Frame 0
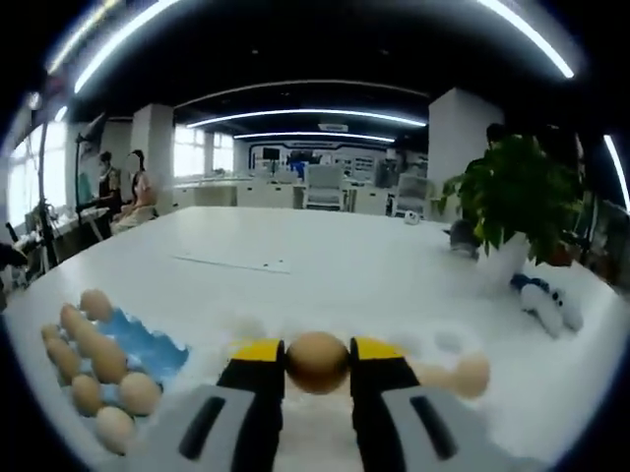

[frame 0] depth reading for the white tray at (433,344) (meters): 0.19
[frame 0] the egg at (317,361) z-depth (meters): 0.09
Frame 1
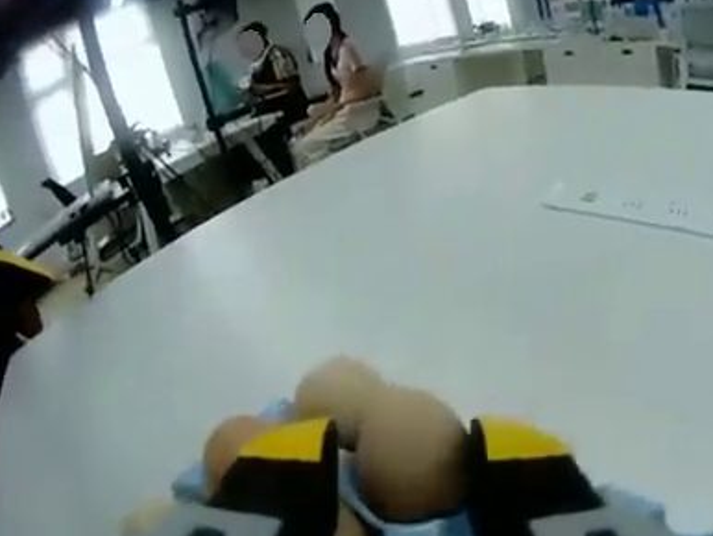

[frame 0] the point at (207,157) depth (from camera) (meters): 5.03
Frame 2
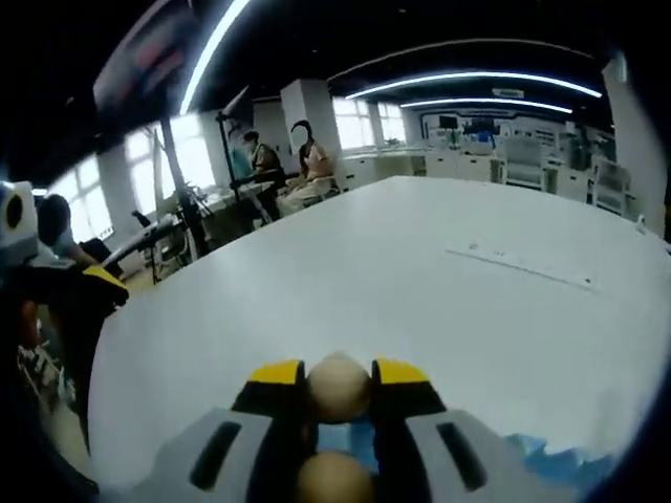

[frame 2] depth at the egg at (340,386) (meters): 0.10
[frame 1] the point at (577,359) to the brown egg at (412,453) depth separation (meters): 0.06
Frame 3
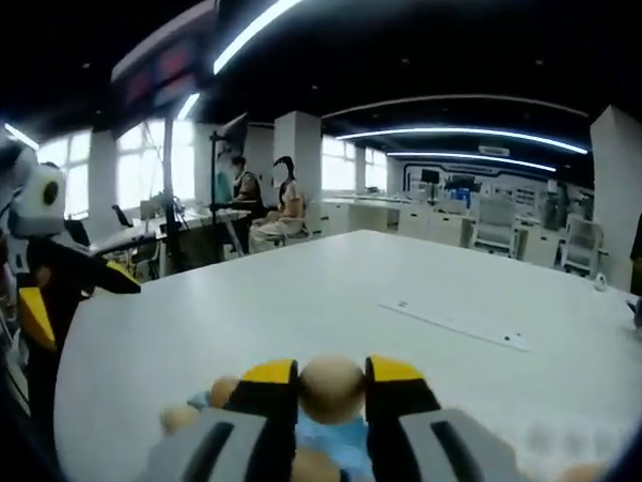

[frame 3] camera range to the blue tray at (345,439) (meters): 0.12
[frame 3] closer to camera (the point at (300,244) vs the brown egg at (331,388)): brown egg at (331,388)
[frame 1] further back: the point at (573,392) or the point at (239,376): point at (239,376)
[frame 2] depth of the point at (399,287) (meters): 0.24
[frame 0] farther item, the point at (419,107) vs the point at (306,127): point at (306,127)
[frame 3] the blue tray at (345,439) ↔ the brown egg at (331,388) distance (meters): 0.09
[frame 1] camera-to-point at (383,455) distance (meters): 0.11
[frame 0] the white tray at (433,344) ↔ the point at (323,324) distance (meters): 0.14
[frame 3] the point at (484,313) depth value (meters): 0.31
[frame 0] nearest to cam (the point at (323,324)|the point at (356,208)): point at (323,324)
